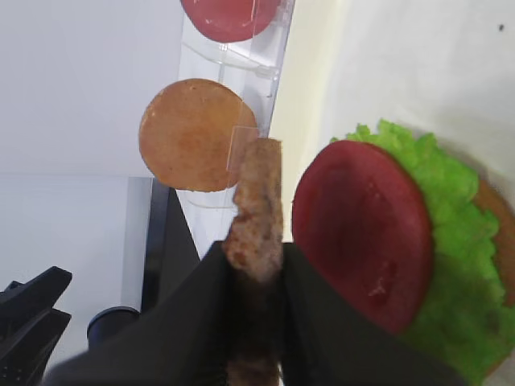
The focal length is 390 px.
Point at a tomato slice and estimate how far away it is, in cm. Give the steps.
Position in the image: (362, 224)
Endpoints: (309, 166), (427, 290)
Size in pixels = √((427 − 309)² + (290 − 166)²) = 171 px
Real size ≈ 7.5 cm
Distance from the camera = focal length × real size / size in pixels = 390 × 7.5 / 171 = 17.1 cm
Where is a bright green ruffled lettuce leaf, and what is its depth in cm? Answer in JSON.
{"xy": [463, 326], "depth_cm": 12.3}
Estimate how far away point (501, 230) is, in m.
0.120
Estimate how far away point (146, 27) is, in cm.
69.9
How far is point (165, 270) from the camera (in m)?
0.891
